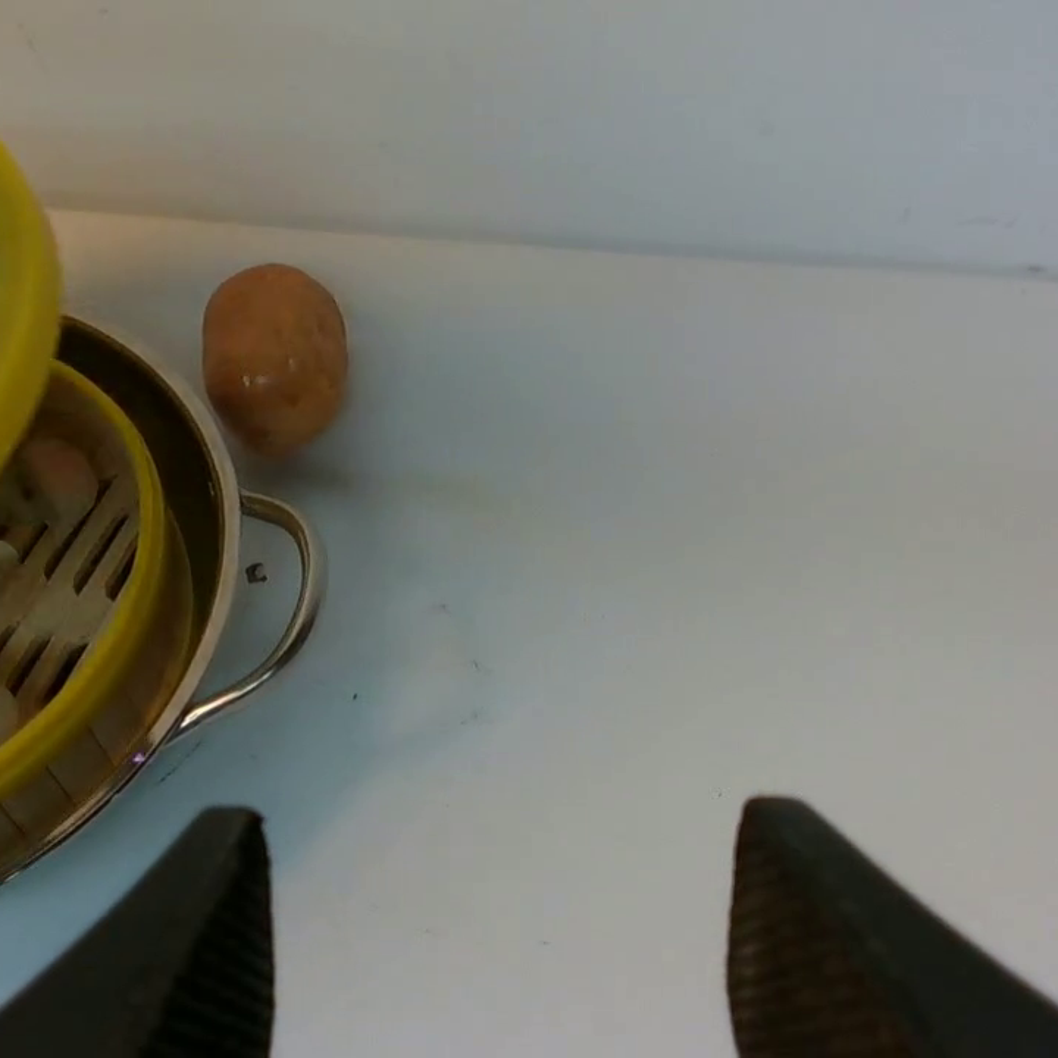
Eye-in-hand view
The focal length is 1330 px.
[request] Please report the distance between the lens and the potato at 272,313.
(A) 2.7 in
(B) 5.5 in
(C) 10.8 in
(D) 21.6 in
[reply] D
[request] Across, is the potato at 272,313 bigger than 3.2 in?
(A) No
(B) Yes
[reply] A
